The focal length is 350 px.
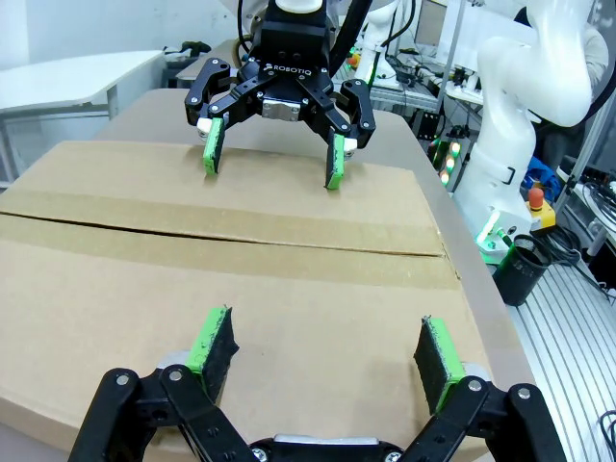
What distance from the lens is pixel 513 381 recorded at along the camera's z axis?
0.264 meters

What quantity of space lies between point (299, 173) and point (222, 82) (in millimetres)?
106

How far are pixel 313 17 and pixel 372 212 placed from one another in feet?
0.545

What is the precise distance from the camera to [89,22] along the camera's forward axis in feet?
4.651

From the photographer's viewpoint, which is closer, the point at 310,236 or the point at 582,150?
the point at 310,236

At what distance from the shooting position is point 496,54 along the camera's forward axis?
481 mm

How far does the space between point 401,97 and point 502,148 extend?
3.483 ft

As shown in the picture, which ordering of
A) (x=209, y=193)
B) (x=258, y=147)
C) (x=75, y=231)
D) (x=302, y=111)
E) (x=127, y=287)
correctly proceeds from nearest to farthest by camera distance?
(x=127, y=287), (x=75, y=231), (x=209, y=193), (x=302, y=111), (x=258, y=147)

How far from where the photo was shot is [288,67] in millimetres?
279

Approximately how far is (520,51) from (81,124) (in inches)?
66.04

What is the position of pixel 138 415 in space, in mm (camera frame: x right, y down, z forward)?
(-50, 52, 84)

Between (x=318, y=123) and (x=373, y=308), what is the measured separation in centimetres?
16.8

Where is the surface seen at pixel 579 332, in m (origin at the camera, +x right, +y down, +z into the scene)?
(0.509, 0.181, 0.496)

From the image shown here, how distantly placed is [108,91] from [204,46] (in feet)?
6.687

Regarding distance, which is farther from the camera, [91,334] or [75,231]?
[75,231]

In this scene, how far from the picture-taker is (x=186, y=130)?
560 millimetres

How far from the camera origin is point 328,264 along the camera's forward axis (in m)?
0.198

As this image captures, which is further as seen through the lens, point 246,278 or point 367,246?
point 367,246

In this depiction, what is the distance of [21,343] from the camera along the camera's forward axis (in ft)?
0.382

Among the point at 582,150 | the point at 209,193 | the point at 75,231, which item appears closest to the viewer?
the point at 75,231

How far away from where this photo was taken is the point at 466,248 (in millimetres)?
403

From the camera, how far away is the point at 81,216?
198 mm

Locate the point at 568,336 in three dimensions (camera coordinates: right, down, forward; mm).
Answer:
(467, 181, 486)
